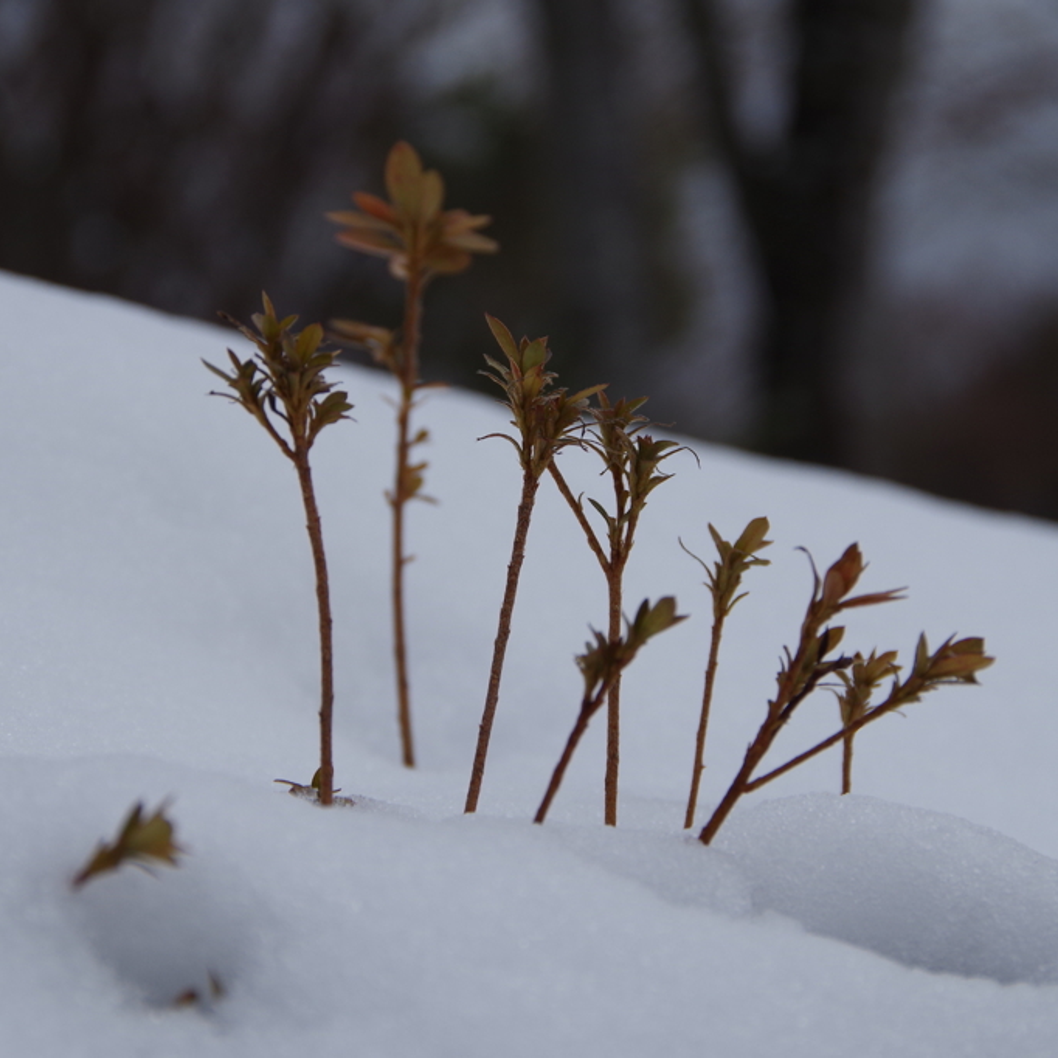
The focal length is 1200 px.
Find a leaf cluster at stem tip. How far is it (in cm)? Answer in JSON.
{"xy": [411, 221], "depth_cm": 38.1}
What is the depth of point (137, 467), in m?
0.567
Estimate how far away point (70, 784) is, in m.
0.307
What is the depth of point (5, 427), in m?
0.545
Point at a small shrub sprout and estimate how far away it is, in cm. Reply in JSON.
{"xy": [297, 427], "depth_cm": 35.3}
